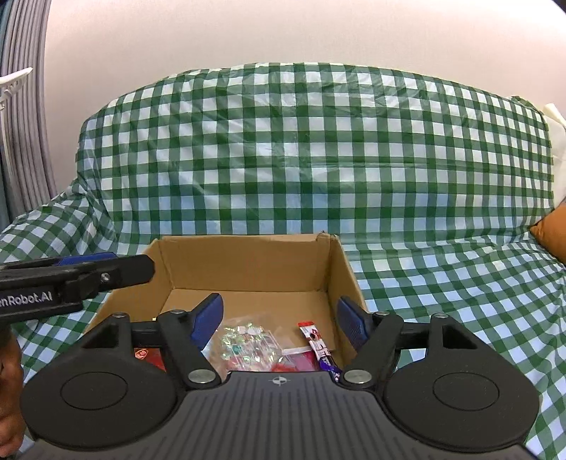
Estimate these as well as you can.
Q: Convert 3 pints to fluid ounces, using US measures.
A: In US measures, 3 pints is 48 fluid ounces.
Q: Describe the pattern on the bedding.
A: Green and white checks
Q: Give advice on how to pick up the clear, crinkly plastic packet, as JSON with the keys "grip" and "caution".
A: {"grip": "pinch a loose fold of the plastic from above", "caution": "close gently so the contents aren't crushed"}
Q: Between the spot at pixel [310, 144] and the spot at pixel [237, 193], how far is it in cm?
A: 19.3 cm
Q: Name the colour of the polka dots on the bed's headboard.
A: No polka dots; it's checked.
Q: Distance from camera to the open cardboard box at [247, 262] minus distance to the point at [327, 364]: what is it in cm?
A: 12.5 cm
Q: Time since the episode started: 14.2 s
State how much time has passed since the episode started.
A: 14.2 seconds have passed since the episode started.
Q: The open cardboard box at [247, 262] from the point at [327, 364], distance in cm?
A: 19.7 cm
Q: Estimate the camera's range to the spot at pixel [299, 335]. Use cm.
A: 33.6 cm
